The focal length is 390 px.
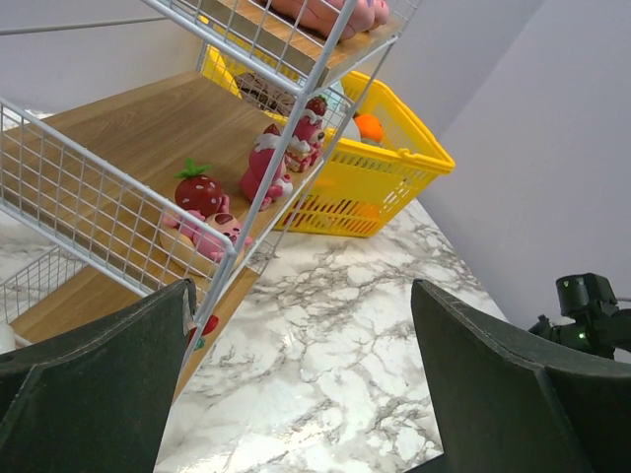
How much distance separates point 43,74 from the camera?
0.63 metres

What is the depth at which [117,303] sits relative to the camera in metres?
0.47

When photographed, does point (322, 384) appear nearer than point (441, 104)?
Yes

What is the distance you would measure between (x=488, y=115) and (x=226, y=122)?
84.1 centimetres

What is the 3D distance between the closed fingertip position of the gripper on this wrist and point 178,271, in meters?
0.14

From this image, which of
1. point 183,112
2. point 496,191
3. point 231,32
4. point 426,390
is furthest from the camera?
point 496,191

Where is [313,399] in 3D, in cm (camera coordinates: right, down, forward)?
(-0.7, 21.6, 52.4)

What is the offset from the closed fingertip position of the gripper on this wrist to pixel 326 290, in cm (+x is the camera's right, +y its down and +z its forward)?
(2.2, 6.8, 53.8)

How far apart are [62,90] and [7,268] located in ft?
1.20

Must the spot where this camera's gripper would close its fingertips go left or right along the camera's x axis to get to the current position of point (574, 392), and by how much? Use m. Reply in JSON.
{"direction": "right", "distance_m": 0.044}

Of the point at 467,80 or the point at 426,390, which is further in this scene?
the point at 467,80

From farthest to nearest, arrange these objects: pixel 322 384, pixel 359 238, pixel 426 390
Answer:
pixel 359 238, pixel 426 390, pixel 322 384

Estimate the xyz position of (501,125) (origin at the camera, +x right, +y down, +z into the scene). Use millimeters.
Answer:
(473, -299, 990)

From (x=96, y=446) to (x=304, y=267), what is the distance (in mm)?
616

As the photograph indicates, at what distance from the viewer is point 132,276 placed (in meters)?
0.25

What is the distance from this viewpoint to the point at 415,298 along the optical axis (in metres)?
0.15

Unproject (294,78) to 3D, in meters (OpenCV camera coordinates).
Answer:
(-0.010, -0.066, 0.156)

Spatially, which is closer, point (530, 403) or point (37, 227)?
point (530, 403)

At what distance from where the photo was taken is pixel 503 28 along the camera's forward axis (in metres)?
0.93

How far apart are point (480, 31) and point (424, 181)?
455 millimetres

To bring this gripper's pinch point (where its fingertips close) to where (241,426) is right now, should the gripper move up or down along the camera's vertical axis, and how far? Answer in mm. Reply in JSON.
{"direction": "down", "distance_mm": 201}

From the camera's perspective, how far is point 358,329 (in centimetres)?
65.7

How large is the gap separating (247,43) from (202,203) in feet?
0.40

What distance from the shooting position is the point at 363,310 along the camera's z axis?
2.278ft

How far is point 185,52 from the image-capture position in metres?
0.69

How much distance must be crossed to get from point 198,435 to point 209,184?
0.32 metres

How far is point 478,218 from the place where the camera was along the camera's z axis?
102.8cm
